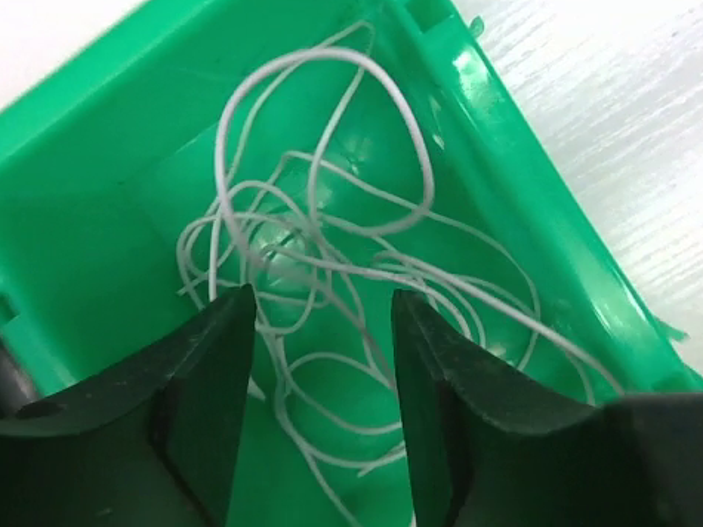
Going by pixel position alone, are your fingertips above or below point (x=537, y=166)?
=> below
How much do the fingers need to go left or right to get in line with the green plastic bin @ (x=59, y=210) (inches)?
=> left by 2.7 inches
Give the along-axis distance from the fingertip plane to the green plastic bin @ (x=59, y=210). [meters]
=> 0.020 meters
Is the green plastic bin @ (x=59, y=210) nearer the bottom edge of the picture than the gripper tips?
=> no
